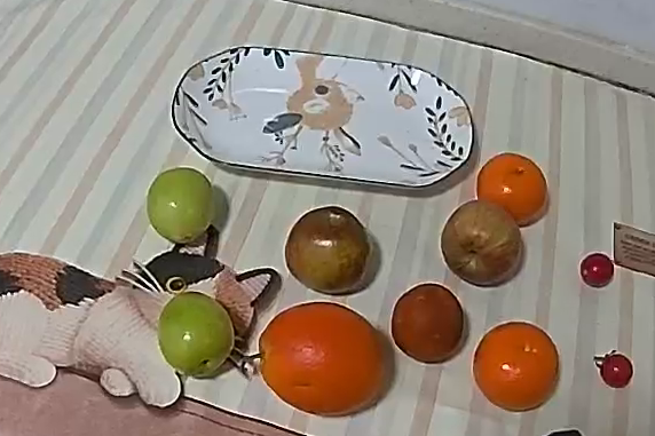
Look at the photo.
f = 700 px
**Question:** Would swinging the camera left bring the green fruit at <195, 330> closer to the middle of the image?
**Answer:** yes

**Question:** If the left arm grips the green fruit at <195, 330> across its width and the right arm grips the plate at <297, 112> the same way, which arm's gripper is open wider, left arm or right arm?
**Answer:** right arm

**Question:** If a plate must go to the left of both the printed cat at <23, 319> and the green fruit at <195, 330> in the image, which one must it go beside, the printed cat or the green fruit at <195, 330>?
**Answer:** the printed cat

